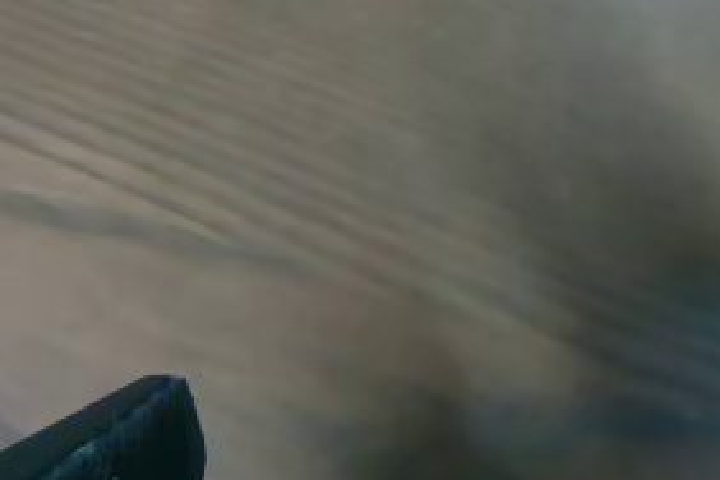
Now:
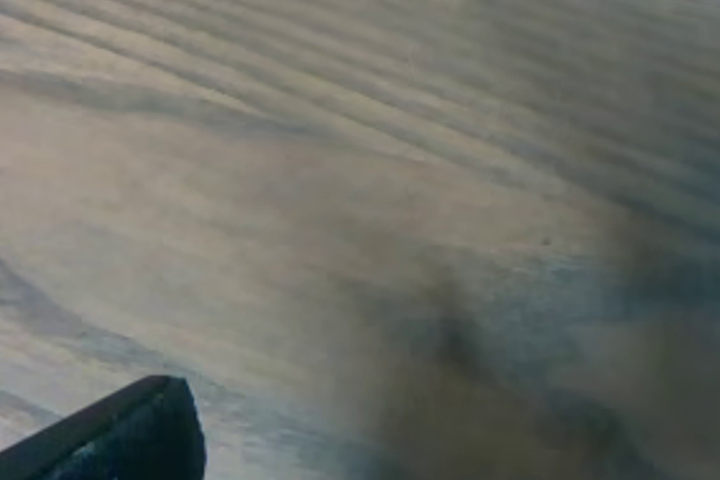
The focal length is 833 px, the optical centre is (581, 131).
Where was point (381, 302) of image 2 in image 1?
[332, 433]
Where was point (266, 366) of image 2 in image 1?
out of view
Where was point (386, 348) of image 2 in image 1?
[334, 479]
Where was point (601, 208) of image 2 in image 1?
[545, 345]
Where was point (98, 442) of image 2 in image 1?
on the gripper
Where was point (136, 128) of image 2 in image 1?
[105, 252]
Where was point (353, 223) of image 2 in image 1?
[310, 353]
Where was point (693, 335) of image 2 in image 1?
[626, 473]
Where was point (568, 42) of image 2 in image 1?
[521, 184]
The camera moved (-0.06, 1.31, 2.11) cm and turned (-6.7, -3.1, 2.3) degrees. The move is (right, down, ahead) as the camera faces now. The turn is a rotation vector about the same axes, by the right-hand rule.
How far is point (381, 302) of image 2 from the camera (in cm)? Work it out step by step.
Same point in image 1: (332, 433)
Lens distortion: small
Without the rotation = (332, 433) rotated by (6.7, 3.1, -2.3) degrees = (398, 332)
Shift in y = 332 − 302 = 30 px
Pixels from centre = 332 − 131 = 201 px
Depth = (focal length × move down − pixels from centre × move ahead) / shift = (833 × 1.31 − 201 × 2.11) / 30 = (1091.23 − 424.11) / 30 = 667.12 / 30 = 22.2 cm
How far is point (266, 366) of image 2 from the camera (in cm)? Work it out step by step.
Same point in image 1: out of view, so can't triangulate
Depth ≈ 20.8 cm
